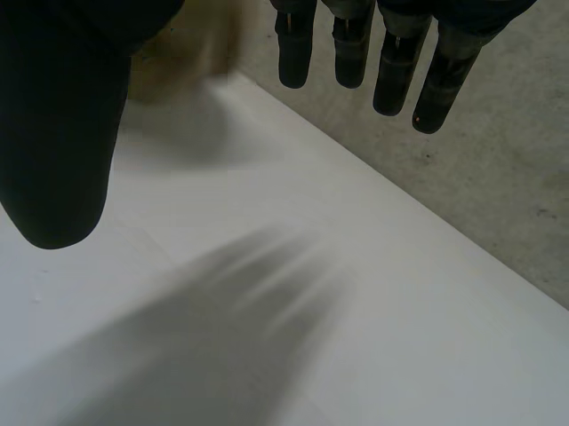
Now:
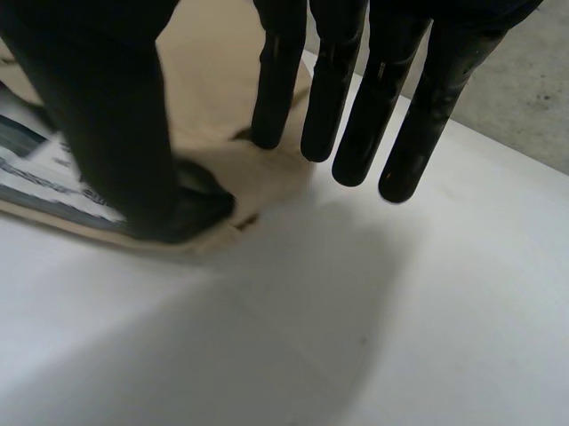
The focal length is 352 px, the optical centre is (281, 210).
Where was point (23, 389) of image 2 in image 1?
[17, 327]
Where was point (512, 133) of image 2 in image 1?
[404, 178]
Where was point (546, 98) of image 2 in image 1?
[427, 156]
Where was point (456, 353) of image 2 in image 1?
[326, 331]
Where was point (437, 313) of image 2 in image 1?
[319, 304]
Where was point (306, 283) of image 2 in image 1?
[228, 274]
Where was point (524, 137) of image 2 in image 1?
[411, 182]
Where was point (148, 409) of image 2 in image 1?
[107, 348]
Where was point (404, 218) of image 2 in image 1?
[309, 235]
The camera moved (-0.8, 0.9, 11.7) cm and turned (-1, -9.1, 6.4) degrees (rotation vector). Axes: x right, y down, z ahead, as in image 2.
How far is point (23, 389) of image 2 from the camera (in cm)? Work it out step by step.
In image 1: (17, 327)
Lens distortion: small
Corrected for the turn = (17, 327) rotated by (1, 9.1, -6.4) degrees = (109, 333)
Disparity in x = 109 - 23 = 86 px
Pixels from centre = 109 - 281 = -172 px
Depth = (focal length * move right - pixels from centre * move ahead) / disparity = (352 * (-0.8) - (-172) * 11.7) / 86 = (-281.6 - (-2012.4)) / 86 = 1730.8 / 86 = 20.1 cm
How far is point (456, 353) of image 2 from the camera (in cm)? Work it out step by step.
In image 1: (326, 331)
Lens distortion: small
Corrected for the turn = (326, 331) rotated by (1, 9.1, -6.4) degrees = (397, 319)
Disparity in x = 397 - 456 = -59 px
Pixels from centre = 397 - 281 = 116 px
Depth = (focal length * move right - pixels from centre * move ahead) / disparity = (352 * (-0.8) - 116 * 11.7) / (-59) = (-281.6 - 1357.2) / (-59) = -1638.8 / (-59) = 27.8 cm
